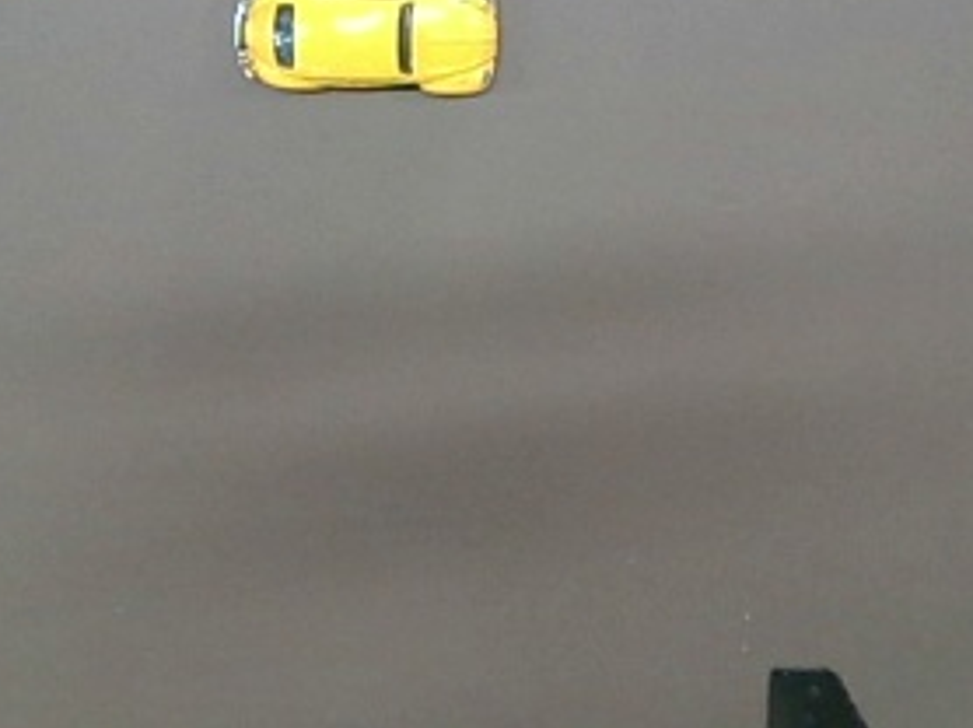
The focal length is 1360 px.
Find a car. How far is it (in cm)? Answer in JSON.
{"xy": [365, 33], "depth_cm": 55.6}
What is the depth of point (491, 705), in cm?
63.7
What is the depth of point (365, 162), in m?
0.598
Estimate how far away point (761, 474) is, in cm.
62.0
